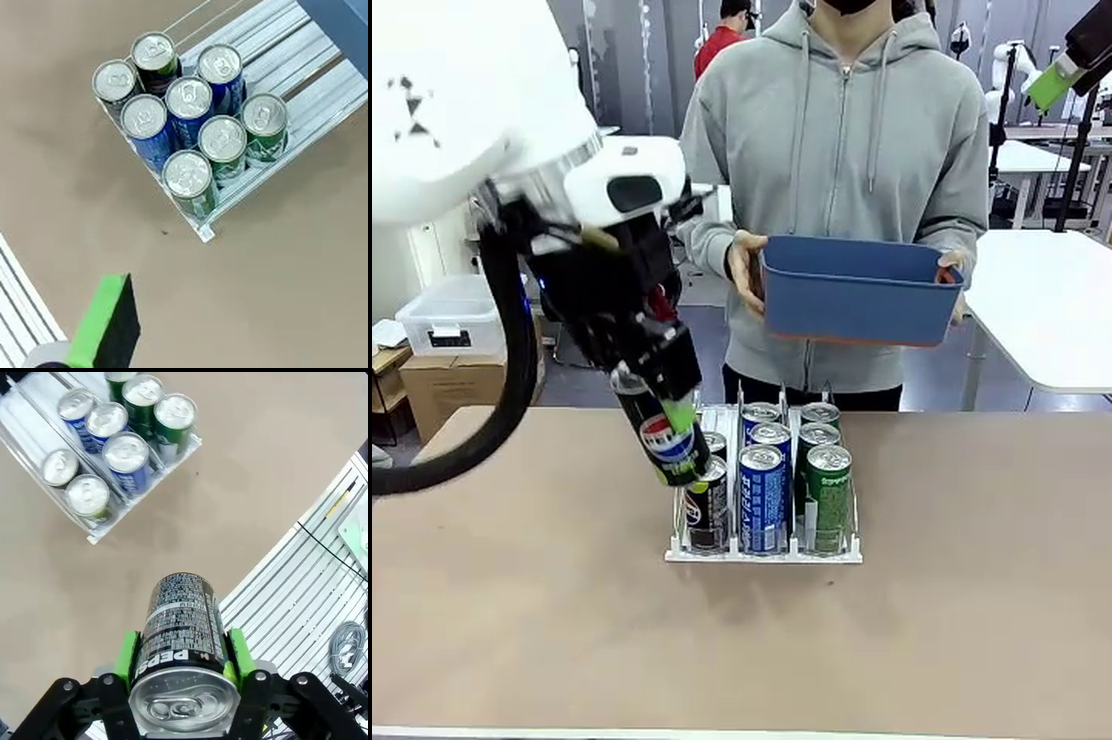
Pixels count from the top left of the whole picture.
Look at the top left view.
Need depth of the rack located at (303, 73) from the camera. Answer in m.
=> 0.726 meters
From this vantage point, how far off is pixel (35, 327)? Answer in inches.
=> 32.6 inches
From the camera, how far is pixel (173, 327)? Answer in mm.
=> 675 millimeters
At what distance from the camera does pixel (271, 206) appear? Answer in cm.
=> 69.4 centimeters
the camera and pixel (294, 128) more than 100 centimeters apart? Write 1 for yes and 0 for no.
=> 0
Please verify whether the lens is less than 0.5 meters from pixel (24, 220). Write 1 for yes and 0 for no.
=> 0
